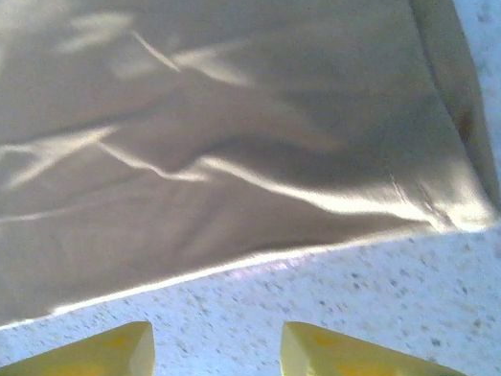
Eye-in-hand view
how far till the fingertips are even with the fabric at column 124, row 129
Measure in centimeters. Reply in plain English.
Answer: Along where the gripper points, the separation between its tips and the fabric at column 124, row 129 is 8.9 cm.
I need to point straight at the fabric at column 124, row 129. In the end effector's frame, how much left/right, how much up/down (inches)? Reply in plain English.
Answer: To line the gripper up with the fabric at column 124, row 129 in its own frame, it should move 1.5 in to the left and 1.1 in up.
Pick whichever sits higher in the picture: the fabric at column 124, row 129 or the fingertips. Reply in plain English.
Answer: In the picture, the fabric at column 124, row 129 appears higher than the fingertips.
